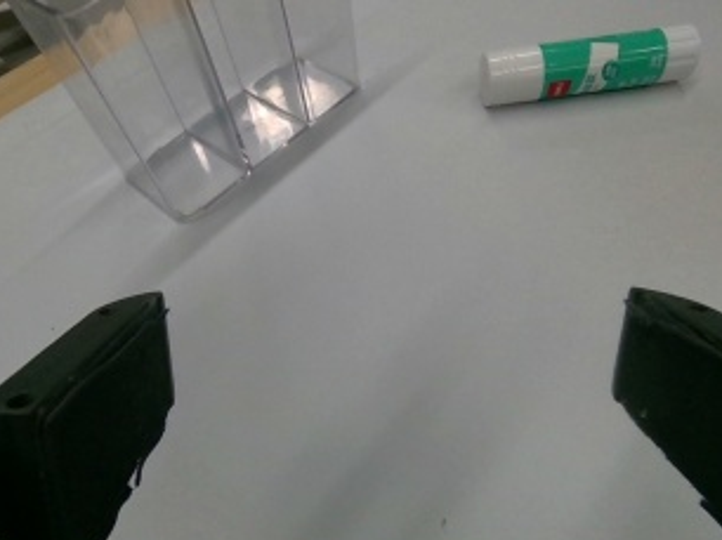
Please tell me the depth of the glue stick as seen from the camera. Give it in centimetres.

The glue stick appears at a camera distance of 23.7 cm.

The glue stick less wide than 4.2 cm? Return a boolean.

True

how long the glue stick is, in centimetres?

The longest side of the glue stick is approximately 9.8 cm.

